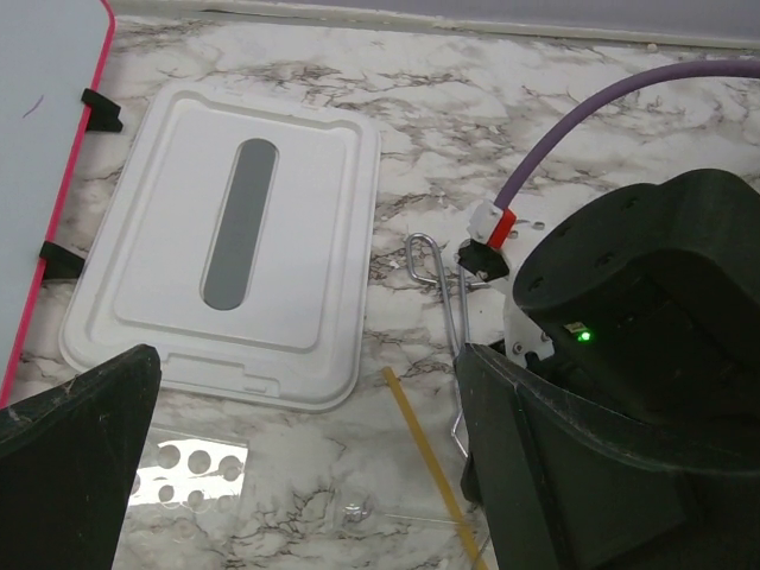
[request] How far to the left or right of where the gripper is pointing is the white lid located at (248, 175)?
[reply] Left by 6.6 cm.
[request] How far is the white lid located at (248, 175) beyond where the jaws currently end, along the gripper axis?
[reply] 28.0 cm.
